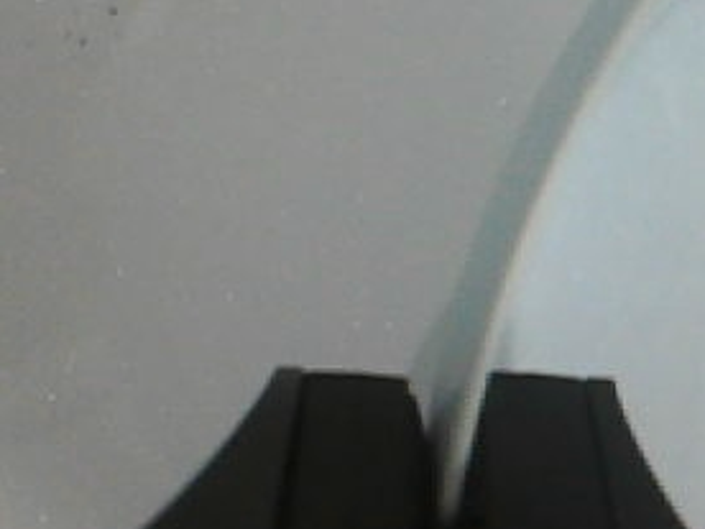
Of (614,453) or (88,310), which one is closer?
(614,453)

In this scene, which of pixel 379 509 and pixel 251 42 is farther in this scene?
pixel 251 42

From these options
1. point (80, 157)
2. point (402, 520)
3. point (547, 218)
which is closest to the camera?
point (402, 520)

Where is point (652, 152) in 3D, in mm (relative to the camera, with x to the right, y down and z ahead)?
(32, -12, 131)

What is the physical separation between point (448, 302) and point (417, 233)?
12 millimetres

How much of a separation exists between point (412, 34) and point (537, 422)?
0.11m

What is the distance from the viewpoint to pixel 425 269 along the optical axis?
0.670 ft

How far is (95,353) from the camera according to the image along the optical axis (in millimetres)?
189

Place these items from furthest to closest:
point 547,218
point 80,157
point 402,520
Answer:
point 80,157 → point 547,218 → point 402,520

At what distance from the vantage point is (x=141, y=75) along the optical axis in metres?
0.19

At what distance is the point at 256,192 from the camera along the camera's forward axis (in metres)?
0.19

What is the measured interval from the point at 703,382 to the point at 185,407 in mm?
84

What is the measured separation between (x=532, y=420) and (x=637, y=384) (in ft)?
0.11

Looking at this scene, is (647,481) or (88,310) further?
(88,310)

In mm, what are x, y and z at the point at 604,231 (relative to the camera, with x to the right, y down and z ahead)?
(27, -3, 131)

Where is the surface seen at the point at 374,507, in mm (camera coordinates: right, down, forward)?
(2, 18, 95)

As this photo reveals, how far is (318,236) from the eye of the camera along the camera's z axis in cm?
19.7

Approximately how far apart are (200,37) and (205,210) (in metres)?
0.03

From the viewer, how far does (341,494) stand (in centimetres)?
9.7

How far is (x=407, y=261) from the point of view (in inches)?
7.99

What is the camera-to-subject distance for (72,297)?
0.19 m

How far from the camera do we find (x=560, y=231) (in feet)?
0.43

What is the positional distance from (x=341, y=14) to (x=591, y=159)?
0.251ft
